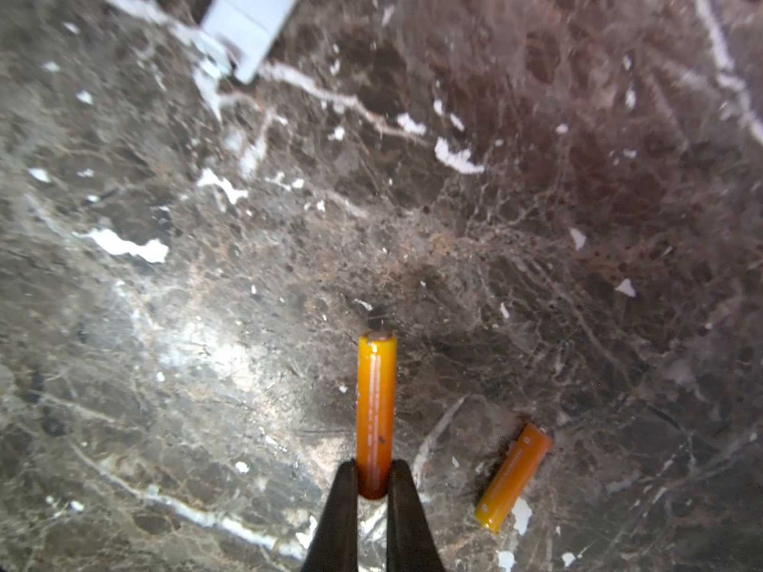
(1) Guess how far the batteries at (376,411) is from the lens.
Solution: Looks like 0.084 m.
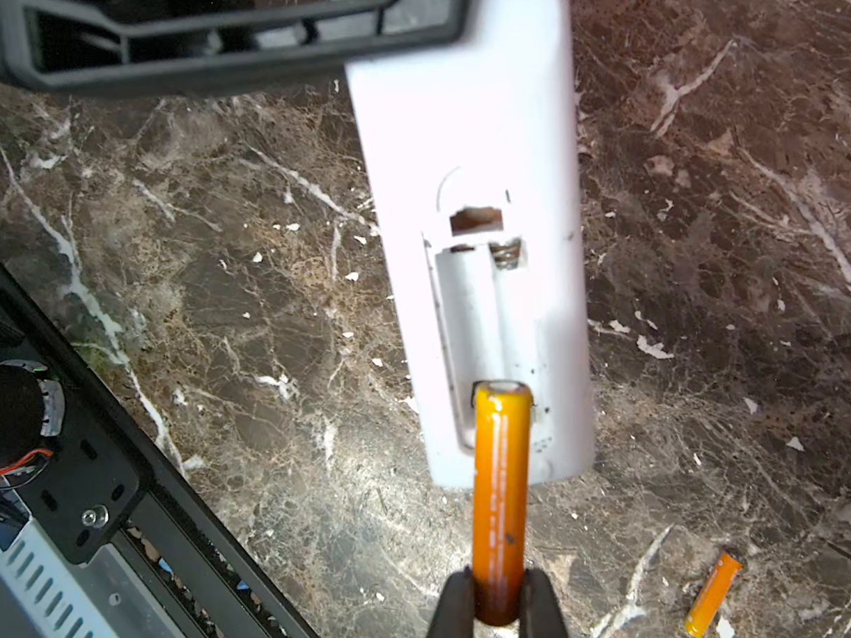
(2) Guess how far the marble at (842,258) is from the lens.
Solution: Looks like 0.257 m.
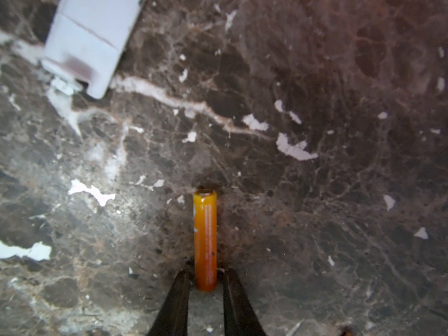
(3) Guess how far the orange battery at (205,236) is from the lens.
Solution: Looks like 0.084 m.
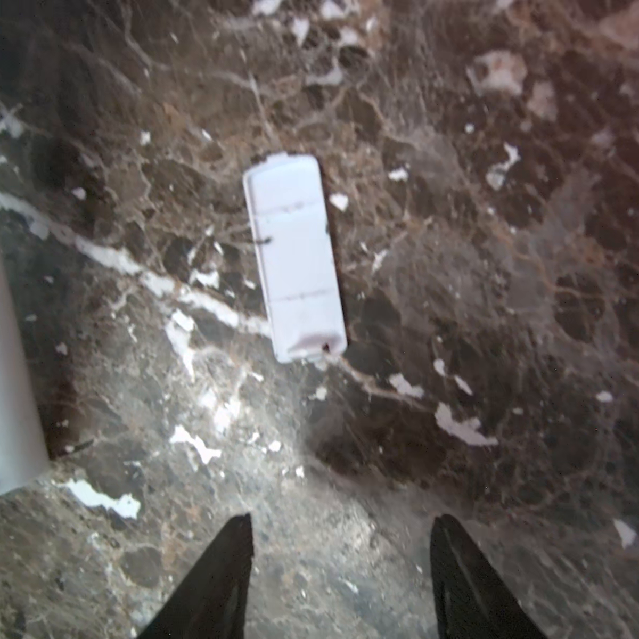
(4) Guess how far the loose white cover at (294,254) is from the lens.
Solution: Looks like 0.117 m.
